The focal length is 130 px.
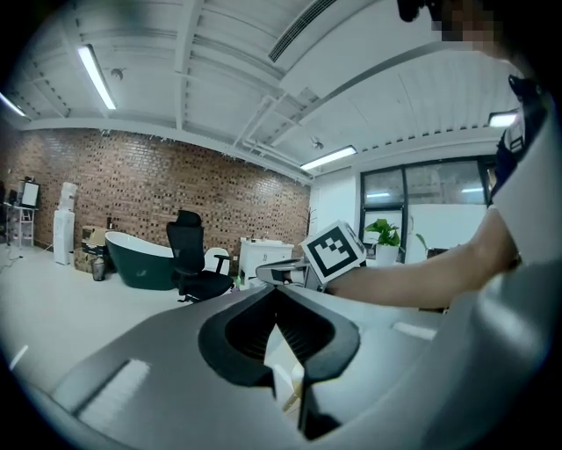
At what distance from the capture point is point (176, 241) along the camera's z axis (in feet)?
3.741

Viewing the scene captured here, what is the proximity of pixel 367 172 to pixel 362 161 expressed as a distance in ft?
1.330

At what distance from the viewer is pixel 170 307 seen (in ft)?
3.875

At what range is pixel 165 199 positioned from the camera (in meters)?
1.861

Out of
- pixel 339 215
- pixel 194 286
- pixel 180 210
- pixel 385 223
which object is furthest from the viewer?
pixel 339 215

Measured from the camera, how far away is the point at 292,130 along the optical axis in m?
1.927

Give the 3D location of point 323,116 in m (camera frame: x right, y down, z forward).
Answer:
(0.718, -1.678, 1.696)

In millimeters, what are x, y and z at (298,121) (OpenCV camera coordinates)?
(310, -1558, 1737)

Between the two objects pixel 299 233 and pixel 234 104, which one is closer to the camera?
pixel 234 104

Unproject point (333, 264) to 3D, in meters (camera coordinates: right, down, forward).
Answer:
(0.076, 0.057, 0.171)

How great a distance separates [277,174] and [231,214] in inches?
57.97

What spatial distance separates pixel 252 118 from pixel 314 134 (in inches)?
48.61

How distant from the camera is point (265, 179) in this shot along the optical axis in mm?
2927

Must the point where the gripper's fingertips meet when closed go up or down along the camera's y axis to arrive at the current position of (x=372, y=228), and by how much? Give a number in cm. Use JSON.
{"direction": "up", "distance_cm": 3.3}

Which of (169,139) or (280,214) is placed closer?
(169,139)

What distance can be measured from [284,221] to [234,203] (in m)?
1.259

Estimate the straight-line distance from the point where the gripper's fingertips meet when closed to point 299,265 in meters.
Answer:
0.098

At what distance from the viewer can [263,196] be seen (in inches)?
114.41

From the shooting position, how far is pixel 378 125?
155.0 centimetres

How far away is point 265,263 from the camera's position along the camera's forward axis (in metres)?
2.463

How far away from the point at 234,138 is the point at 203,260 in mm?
2522

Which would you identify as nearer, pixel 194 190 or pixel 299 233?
pixel 194 190

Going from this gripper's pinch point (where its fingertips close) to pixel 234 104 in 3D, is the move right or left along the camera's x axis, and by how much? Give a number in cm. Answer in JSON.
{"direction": "left", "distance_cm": 68.0}

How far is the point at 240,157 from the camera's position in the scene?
100.89 inches

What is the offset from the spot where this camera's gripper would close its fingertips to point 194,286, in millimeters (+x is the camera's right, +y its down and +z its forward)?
(-772, 534, 921)

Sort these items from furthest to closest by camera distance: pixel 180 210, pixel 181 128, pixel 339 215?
pixel 339 215 → pixel 181 128 → pixel 180 210

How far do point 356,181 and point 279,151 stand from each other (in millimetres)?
1809
